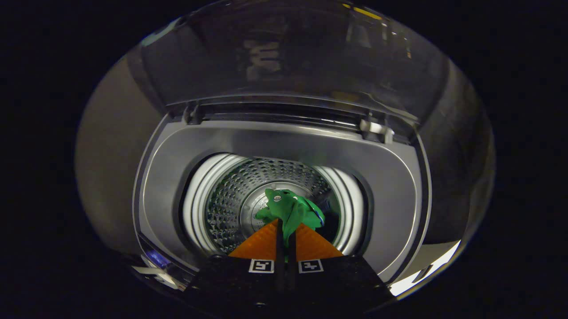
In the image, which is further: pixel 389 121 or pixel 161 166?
pixel 161 166

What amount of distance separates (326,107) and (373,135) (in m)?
0.060

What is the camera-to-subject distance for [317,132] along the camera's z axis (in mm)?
137

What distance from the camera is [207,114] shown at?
0.548 feet

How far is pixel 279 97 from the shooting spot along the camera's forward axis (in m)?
0.136

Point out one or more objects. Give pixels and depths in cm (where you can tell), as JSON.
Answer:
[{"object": "washing machine", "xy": [284, 144]}, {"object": "lid hinge", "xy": [376, 129], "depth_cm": 13.1}, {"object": "dark see-through lid", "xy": [288, 57]}, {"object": "green garment", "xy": [290, 206]}]

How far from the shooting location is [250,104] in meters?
0.154

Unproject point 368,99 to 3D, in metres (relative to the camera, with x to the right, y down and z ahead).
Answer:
(0.080, -0.075, 0.113)

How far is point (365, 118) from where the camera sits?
0.441 ft

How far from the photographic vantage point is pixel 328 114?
0.147 meters

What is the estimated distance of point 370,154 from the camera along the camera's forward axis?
0.471 ft

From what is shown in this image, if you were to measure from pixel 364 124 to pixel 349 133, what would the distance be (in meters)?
0.022

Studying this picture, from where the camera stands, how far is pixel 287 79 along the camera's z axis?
11.3cm

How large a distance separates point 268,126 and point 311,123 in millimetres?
44

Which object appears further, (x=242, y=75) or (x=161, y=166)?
(x=161, y=166)

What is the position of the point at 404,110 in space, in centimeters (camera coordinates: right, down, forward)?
(12.6, -6.8, 10.6)

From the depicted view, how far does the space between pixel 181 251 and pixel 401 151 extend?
32.9 centimetres
